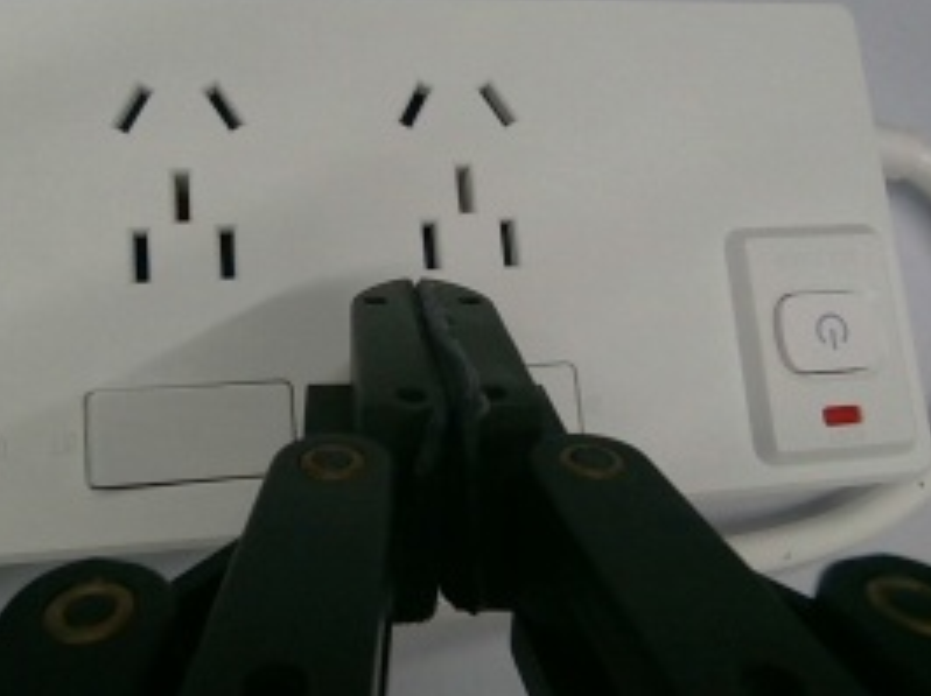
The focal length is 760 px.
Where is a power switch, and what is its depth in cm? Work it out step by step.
Pixel: (824, 320)
Edge pixels: (827, 292), (827, 372)
Size in pixels = 372 - 292 = 80 px
Real size ≈ 1.3 cm
Distance from the camera = focal length · real size / size in pixels = 760 · 1.3 / 80 = 12.3 cm
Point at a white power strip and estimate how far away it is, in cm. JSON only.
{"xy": [15, 222], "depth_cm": 11.0}
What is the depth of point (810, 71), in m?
0.128
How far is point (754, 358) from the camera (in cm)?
11.8
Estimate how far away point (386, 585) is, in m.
0.062
